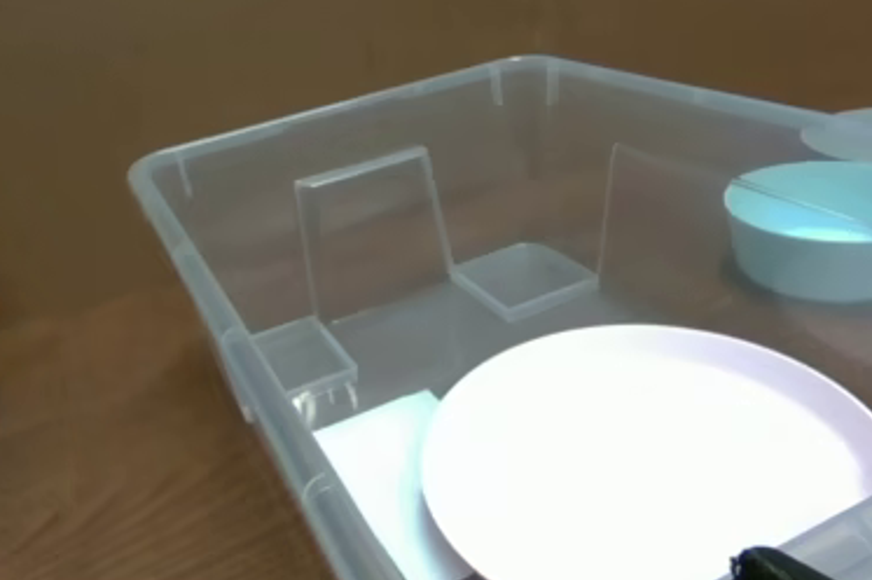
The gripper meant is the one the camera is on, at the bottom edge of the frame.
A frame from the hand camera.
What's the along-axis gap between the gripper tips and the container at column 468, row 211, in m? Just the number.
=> 0.412
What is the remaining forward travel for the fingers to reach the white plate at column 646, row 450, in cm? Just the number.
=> 19.4
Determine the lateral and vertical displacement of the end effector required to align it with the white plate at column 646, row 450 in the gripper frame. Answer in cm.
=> right by 12.3 / down by 12.8
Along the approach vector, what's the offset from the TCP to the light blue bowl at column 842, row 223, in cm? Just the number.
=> 23.6
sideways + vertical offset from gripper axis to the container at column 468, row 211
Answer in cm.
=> right by 7.2 / down by 9.6
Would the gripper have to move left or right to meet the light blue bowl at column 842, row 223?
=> right
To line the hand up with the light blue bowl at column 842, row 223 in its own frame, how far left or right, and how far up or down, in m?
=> right by 0.208 / down by 0.040
